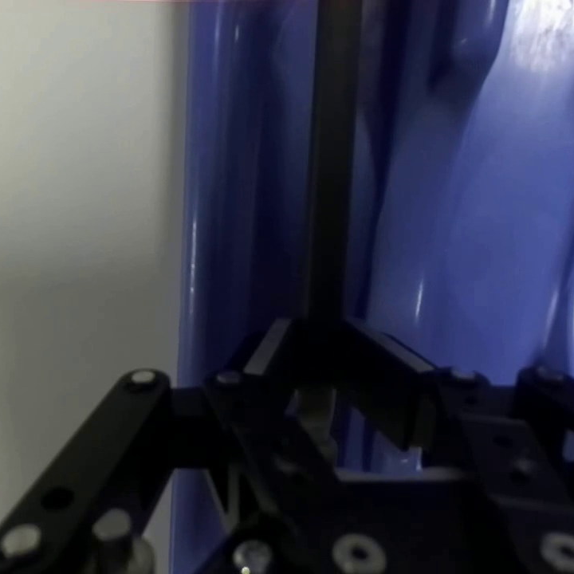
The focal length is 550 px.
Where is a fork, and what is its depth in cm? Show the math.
Location: (335, 159)
Opposite edges: (308, 158), (352, 160)
Size in pixels = √((352 − 308)² + (160 − 158)²) = 44 px
Actual size ≈ 1.2 cm
Distance = focal length × actual size / size in pixels = 550 × 1.2 / 44 = 15.0 cm
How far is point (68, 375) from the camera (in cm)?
22.9
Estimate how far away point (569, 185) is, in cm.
18.4
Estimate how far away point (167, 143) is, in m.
0.196
